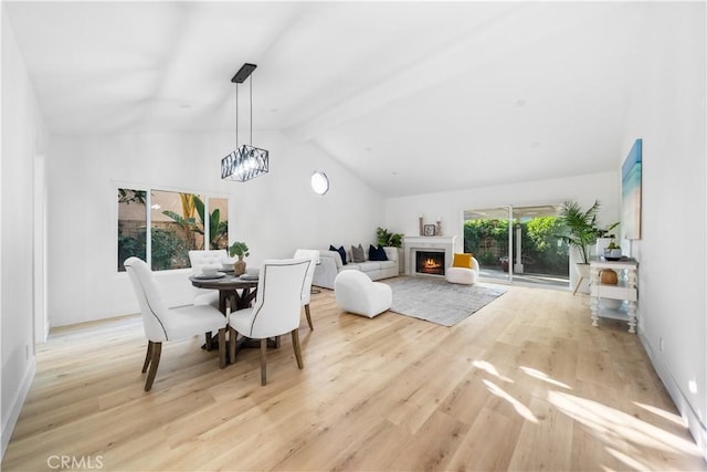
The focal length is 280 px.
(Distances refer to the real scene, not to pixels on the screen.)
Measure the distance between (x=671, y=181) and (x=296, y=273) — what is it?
300cm

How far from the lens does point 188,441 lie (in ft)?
5.17

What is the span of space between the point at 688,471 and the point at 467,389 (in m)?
1.08

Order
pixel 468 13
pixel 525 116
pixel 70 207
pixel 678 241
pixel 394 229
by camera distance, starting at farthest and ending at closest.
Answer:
pixel 394 229, pixel 525 116, pixel 70 207, pixel 468 13, pixel 678 241

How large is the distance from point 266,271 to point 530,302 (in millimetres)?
4651

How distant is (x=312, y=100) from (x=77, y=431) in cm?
414

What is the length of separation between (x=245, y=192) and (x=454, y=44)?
4.19m

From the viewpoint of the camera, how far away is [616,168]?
5.29m

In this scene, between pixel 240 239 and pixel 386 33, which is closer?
pixel 386 33

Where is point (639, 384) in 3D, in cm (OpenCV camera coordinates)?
(224, 116, 216)

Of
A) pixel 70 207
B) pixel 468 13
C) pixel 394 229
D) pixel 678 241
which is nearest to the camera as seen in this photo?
pixel 678 241

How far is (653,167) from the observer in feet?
8.53

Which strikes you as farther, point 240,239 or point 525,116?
point 240,239

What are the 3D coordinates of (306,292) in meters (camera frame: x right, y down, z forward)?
(-0.56, 0.67, 3.30)

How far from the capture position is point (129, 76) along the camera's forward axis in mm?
2342

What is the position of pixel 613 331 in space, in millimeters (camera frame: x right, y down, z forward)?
(3137, 1146, 3324)

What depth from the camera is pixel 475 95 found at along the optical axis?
409cm

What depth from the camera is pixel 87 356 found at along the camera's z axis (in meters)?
2.66

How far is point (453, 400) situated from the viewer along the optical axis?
1.96 meters

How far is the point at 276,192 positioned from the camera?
234 inches

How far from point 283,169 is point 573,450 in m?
5.96

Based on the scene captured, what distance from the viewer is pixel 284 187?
611 centimetres

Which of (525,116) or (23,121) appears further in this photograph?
(525,116)
